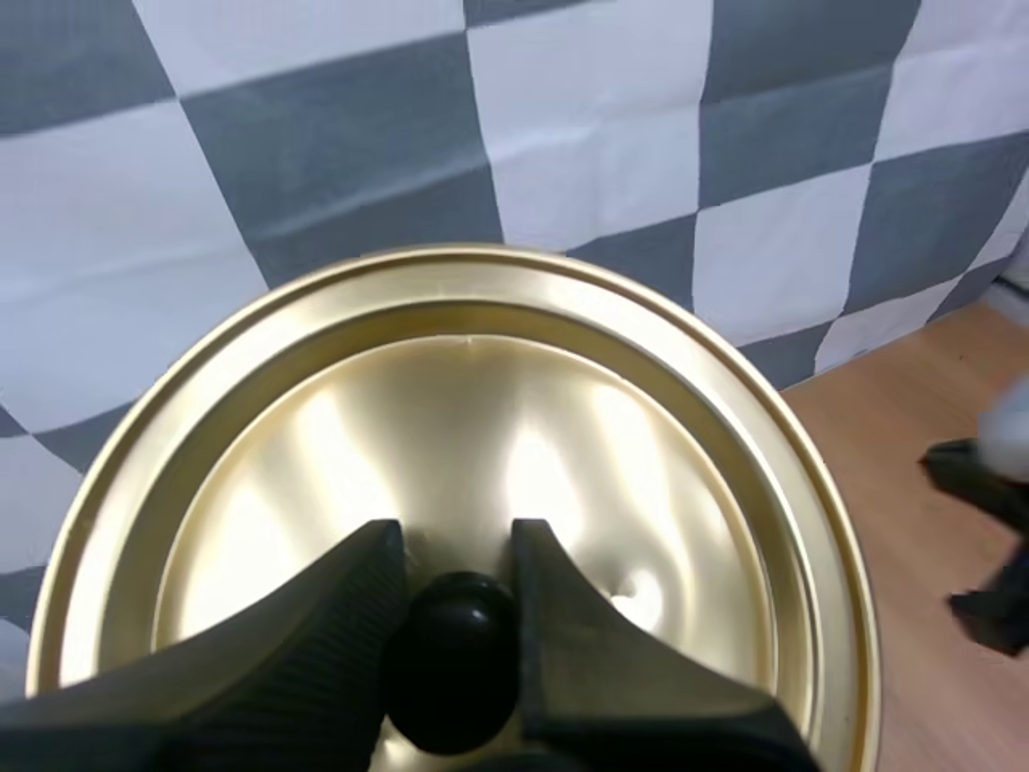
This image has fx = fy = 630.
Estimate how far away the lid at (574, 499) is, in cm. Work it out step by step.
Actual span: about 16.1 cm
Opposite edges: (100, 453), (851, 527)
Span in the image = sqrt((851 - 100)^2 + (527 - 453)^2) = 755 px
Distance from the camera = focal length * actual span / span in the image = 630 * 16.1 / 755 = 13.4 cm
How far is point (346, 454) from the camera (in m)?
0.145
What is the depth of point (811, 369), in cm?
65.6
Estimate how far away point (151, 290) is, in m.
0.359
